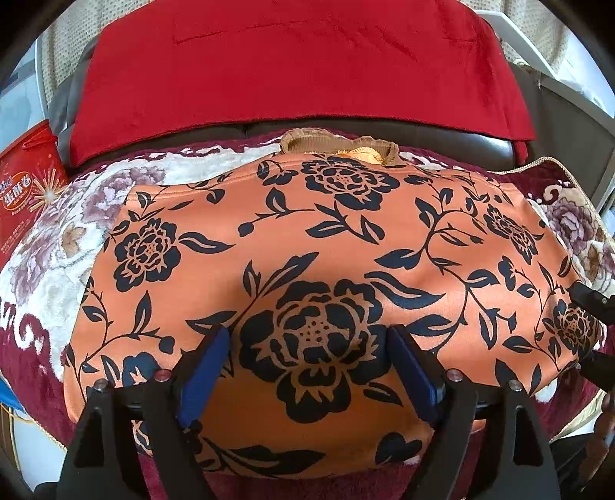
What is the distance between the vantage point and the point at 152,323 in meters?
0.119

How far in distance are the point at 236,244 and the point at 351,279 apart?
0.075 meters

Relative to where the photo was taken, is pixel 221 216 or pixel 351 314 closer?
pixel 351 314

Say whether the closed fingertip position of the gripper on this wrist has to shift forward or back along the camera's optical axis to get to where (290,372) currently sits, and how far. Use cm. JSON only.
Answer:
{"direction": "back", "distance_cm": 2.6}

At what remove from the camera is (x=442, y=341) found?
4.25 inches

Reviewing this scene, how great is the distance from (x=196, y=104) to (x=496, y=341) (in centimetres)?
56.4

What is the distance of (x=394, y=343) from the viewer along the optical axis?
103mm

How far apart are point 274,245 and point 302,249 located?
0.017 m

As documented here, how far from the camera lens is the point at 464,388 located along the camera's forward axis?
2.49 inches

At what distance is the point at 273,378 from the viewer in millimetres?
103

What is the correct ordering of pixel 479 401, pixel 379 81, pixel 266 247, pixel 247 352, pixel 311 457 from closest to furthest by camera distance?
pixel 479 401
pixel 311 457
pixel 247 352
pixel 266 247
pixel 379 81

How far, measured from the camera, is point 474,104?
34.9 centimetres

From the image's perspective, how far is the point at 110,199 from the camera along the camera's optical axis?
9.54 inches

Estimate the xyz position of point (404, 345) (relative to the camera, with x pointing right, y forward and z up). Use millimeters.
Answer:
(44, 95, -35)

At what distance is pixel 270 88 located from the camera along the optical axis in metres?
0.358

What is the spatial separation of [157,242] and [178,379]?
12.3cm

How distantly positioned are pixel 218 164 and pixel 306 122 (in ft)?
0.659

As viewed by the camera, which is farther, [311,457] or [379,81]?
[379,81]

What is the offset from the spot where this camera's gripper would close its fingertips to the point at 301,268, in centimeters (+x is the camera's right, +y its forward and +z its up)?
(-0.2, 0.3, 3.3)

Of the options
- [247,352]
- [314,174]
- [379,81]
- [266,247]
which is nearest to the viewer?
[247,352]

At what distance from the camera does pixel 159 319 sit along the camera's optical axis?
4.75 inches

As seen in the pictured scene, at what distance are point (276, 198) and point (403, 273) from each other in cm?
10.4

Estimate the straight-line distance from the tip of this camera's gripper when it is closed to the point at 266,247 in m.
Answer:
0.054

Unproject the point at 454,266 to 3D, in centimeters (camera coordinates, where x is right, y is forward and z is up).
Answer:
(9.7, 13.2, 0.0)

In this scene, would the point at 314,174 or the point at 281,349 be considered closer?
the point at 281,349

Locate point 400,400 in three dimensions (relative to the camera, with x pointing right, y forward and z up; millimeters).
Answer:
(45, 93, -63)

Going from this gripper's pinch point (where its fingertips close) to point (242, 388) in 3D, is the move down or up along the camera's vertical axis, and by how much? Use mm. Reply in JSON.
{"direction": "down", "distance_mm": 24}
